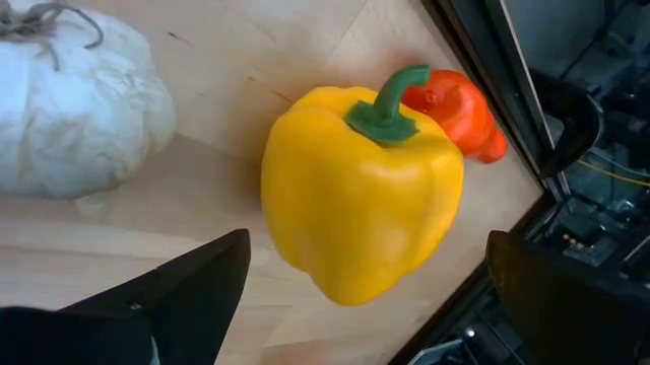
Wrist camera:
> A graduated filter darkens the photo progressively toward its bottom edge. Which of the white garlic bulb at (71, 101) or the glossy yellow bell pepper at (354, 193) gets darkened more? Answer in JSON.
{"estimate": "the glossy yellow bell pepper"}
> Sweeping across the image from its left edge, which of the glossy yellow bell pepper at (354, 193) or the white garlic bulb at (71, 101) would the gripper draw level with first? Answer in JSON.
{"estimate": "the white garlic bulb"}
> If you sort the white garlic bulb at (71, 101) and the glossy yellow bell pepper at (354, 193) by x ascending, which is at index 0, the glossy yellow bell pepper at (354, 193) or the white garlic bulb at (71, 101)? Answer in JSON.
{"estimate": "the white garlic bulb"}
